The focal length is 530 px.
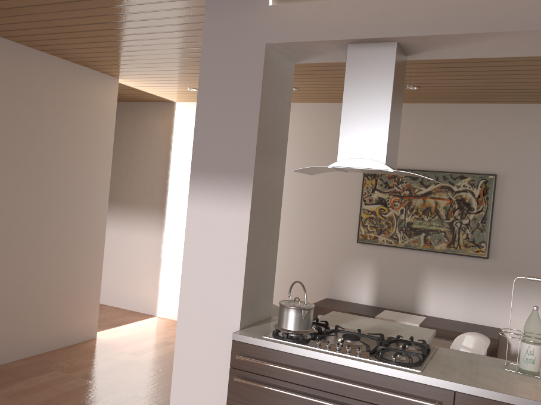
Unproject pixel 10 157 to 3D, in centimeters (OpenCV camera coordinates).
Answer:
(-216, -37, 436)

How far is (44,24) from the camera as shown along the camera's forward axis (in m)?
3.74

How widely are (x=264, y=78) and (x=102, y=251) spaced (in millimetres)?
3342

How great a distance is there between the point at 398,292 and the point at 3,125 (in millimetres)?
3946

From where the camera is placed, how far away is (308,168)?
276 cm

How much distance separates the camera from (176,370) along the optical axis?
2.97m

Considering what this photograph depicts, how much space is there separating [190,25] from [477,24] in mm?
1865

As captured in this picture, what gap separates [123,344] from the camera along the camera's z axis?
533 cm

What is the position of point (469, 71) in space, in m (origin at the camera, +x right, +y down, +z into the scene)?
(1.49, -0.98, 3.99)

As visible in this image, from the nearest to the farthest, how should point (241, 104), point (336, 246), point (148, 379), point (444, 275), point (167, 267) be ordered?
point (241, 104) → point (148, 379) → point (444, 275) → point (336, 246) → point (167, 267)

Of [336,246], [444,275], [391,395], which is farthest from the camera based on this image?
[336,246]

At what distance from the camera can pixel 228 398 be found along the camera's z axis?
2.73m

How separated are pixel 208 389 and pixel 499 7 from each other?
2364 mm

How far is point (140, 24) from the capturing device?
11.6 ft

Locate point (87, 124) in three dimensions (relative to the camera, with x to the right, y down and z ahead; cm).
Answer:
(-177, -75, 509)

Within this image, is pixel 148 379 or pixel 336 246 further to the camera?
pixel 336 246

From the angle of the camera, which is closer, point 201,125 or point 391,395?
point 391,395

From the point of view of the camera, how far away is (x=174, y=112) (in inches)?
260

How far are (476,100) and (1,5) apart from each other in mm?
3981

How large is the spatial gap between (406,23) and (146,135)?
15.9ft

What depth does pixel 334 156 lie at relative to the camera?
18.7 ft

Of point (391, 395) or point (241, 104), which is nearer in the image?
point (391, 395)

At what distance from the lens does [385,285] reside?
213 inches
